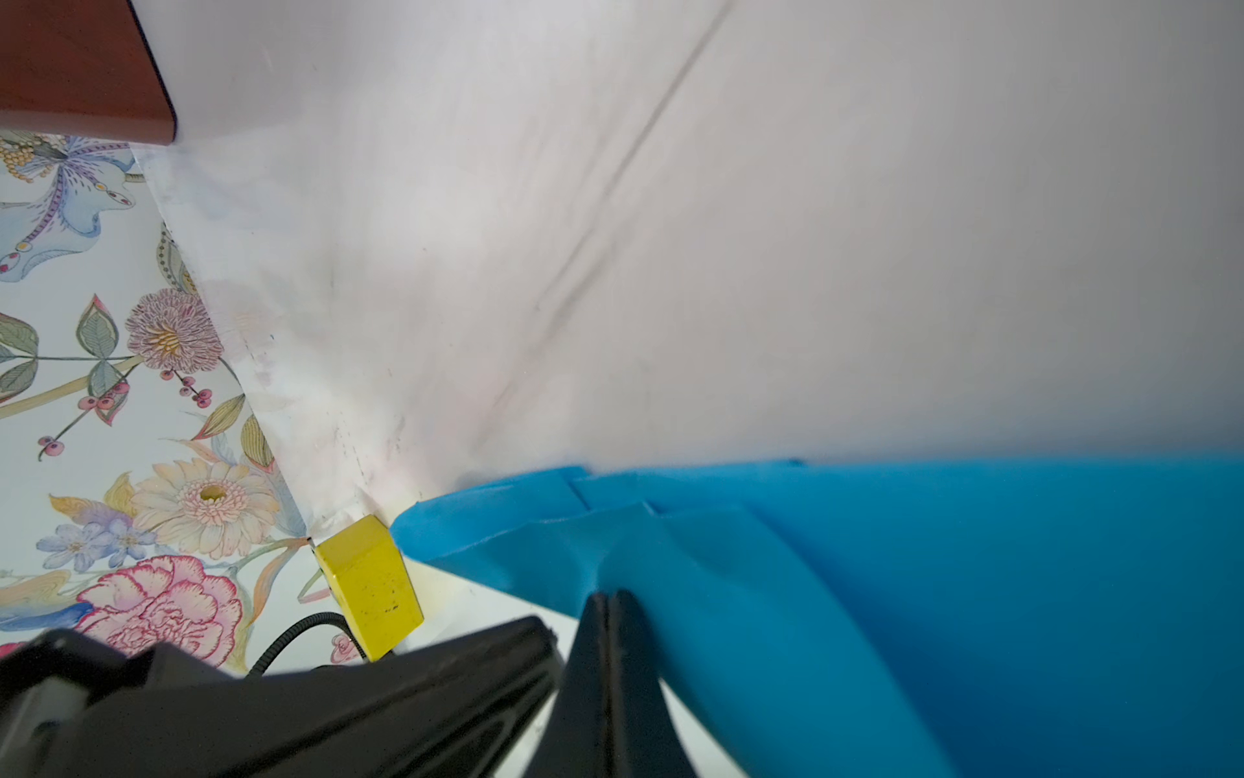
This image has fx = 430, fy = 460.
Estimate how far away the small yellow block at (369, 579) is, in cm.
22.0
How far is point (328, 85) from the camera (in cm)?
10.2
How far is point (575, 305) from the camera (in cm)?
7.2
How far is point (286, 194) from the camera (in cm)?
15.3
